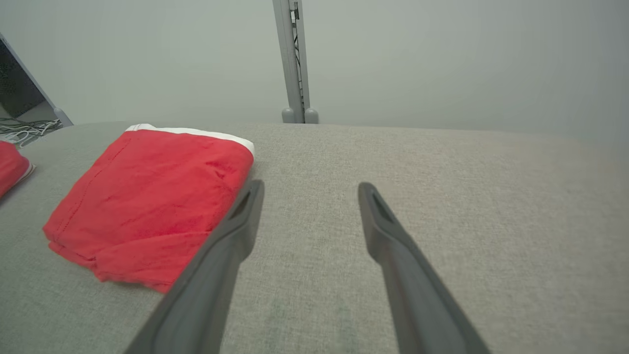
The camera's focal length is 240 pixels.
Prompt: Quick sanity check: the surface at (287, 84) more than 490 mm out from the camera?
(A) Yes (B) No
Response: (A)

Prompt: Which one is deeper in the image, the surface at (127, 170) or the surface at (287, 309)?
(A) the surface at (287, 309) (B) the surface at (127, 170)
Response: (B)

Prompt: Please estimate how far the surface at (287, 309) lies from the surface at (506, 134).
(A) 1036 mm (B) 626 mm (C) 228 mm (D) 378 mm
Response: (D)

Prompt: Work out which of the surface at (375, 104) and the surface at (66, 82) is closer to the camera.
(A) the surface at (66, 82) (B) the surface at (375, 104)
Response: (B)

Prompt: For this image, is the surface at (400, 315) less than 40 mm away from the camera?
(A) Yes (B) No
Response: (B)

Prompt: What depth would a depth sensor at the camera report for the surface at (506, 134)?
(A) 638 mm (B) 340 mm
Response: (B)

